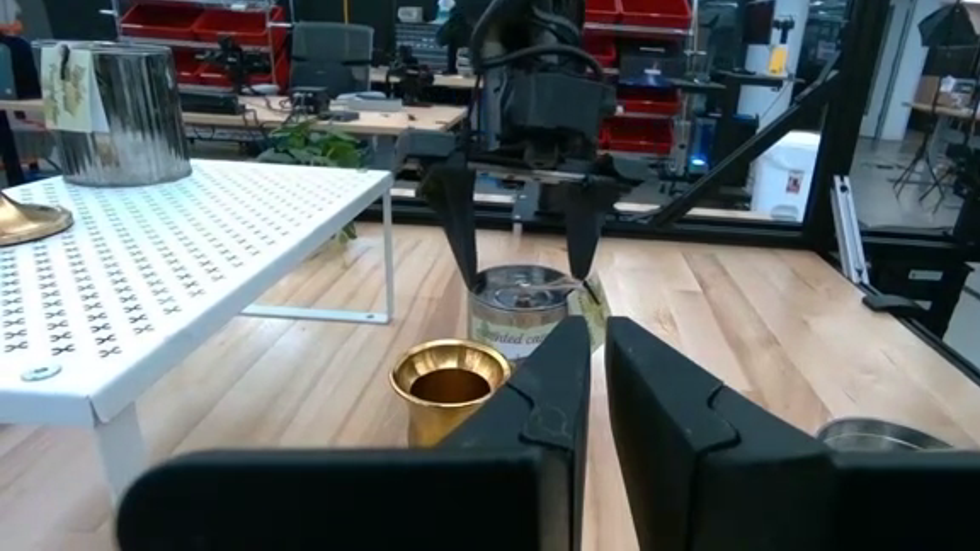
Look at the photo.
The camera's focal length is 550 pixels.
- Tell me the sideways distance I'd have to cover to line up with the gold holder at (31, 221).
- left 11.1 inches
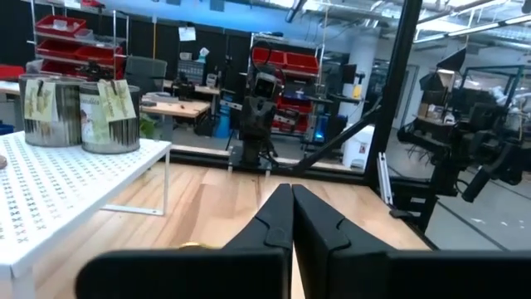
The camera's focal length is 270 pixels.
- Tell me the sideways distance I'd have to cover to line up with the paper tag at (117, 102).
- left 8.1 inches
